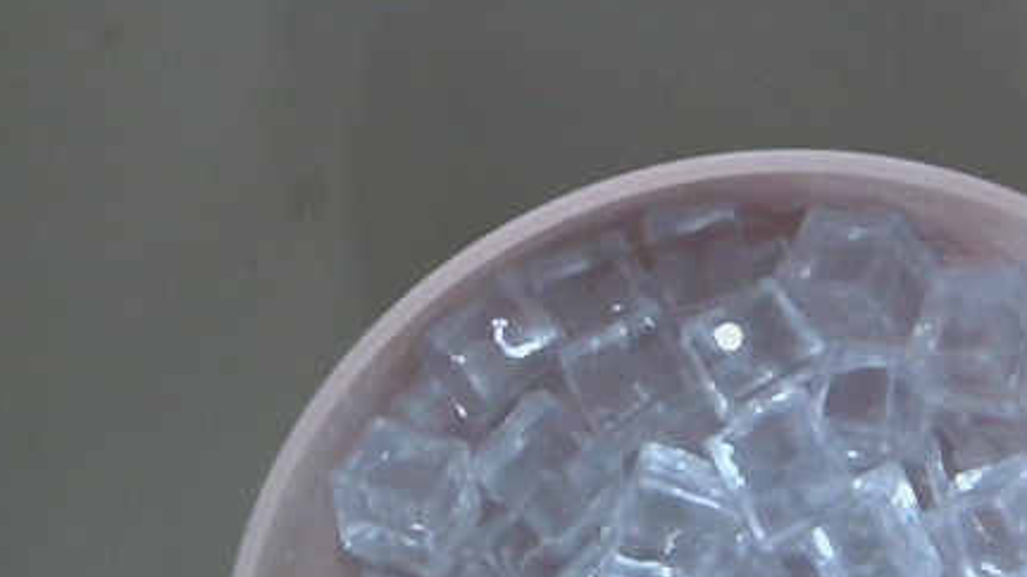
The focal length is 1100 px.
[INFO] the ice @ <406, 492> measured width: 0.031 m
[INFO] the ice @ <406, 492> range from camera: 0.224 m
